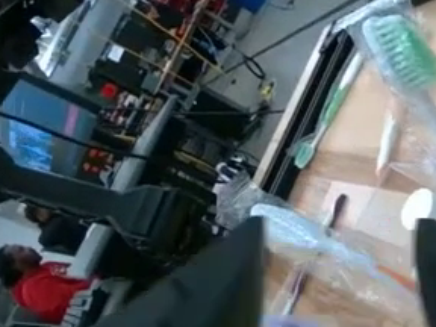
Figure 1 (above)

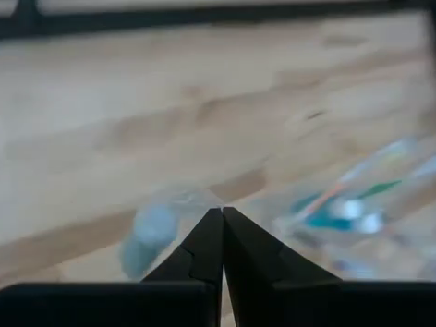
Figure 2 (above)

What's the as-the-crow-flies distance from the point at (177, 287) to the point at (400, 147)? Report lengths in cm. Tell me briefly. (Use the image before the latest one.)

Straight line: 41.3cm.

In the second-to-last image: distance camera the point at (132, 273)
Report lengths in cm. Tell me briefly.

108.3cm, roughly.

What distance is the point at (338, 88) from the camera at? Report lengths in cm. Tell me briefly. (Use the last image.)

Close to 48.6cm.

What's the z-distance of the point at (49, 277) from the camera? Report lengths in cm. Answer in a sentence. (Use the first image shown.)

It's about 307.3cm away.

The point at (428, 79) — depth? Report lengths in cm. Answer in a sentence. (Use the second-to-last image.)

The depth is 16.5cm.

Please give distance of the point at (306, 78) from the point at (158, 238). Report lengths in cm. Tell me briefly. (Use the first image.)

Looks like 36.2cm.

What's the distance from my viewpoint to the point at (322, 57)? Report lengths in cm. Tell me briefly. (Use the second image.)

Roughly 47.4cm.

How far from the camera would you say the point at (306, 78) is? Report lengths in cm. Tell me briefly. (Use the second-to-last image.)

78.9cm from the camera.

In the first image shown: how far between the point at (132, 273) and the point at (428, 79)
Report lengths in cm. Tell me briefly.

Looks like 98.7cm.

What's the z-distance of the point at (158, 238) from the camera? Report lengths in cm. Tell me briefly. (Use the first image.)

About 60.7cm from the camera.

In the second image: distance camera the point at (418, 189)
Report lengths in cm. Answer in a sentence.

The depth is 56.6cm.

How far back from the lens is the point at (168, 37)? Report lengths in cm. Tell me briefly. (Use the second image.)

Around 35.6cm.

